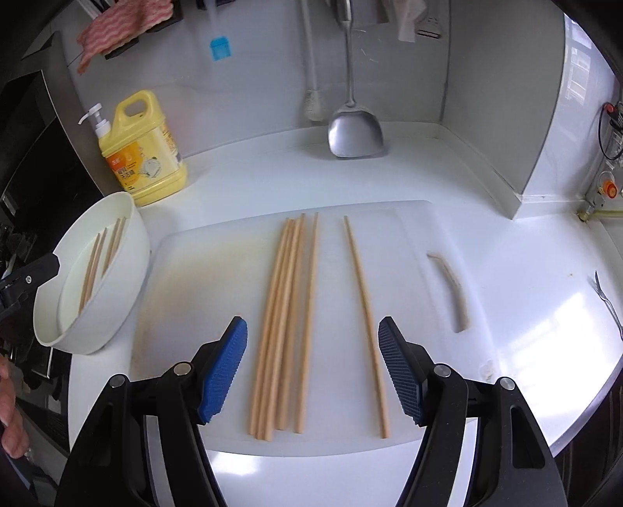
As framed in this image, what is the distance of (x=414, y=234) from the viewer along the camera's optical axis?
26.8 cm

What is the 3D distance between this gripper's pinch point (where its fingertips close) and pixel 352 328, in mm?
91

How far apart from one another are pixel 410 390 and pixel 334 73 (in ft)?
1.510

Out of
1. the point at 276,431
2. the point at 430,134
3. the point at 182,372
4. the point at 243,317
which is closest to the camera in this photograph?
the point at 182,372

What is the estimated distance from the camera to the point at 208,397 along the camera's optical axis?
2.60 inches

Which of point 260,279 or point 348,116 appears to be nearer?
point 260,279

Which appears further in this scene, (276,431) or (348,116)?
(348,116)

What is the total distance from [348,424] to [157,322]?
230 mm

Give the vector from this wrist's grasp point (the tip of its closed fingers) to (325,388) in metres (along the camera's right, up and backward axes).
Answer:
(0.009, -0.066, -0.054)

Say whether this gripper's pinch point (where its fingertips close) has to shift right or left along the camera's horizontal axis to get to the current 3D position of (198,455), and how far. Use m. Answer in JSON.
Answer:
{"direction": "left", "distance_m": 0.030}

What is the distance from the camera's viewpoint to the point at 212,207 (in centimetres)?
35.4

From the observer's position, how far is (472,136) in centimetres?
33.0

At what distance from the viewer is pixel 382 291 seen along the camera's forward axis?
230 millimetres

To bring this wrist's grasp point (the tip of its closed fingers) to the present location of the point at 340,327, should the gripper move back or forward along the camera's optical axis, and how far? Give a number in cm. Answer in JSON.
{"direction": "forward", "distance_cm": 8.4}

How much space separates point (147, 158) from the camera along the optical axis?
0.317 m

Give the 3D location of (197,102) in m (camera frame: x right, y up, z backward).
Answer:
(-0.216, 0.304, -0.331)

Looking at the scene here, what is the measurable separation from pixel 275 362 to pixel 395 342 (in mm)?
130

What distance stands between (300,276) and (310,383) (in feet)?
0.353

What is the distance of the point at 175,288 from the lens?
0.257 metres

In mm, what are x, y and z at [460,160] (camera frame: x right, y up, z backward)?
(295, 213, -381)

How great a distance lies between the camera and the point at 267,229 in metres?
0.292

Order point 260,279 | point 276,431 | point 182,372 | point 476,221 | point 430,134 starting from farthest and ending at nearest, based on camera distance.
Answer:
point 430,134 > point 476,221 > point 260,279 > point 276,431 > point 182,372

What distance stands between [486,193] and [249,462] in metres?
0.492

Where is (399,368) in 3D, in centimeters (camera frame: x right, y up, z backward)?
(3.4, -4.1, -8.5)

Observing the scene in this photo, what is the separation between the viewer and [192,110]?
341mm

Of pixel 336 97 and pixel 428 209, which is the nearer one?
pixel 428 209

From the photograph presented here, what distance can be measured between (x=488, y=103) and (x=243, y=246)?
0.465 meters
